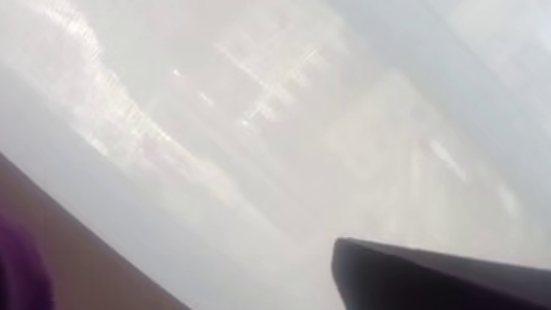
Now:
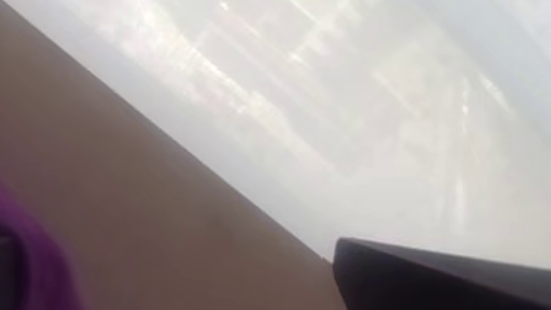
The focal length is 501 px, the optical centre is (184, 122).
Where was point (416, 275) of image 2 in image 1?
on the gripper
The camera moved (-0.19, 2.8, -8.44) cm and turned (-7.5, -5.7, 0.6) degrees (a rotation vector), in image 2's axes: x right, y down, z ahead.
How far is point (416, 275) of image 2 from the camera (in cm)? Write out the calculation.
Same point in image 1: it moves with the camera, so can't triangulate
Estimated depth ≈ 7.5 cm
